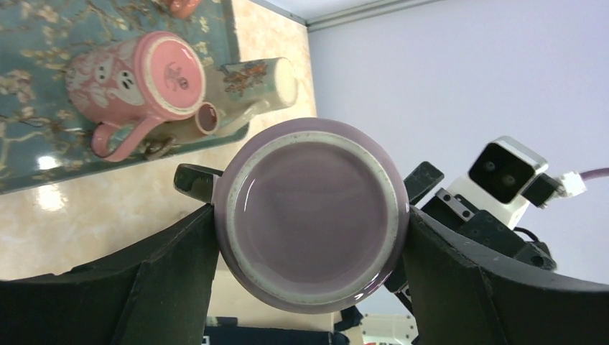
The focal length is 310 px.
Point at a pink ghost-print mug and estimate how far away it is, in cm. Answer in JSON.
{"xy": [133, 82], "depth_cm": 27.9}
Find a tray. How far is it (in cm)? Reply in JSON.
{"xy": [52, 29], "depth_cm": 31.2}
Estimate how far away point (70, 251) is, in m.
0.328
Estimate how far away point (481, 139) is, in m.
0.823
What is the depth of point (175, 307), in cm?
9.4
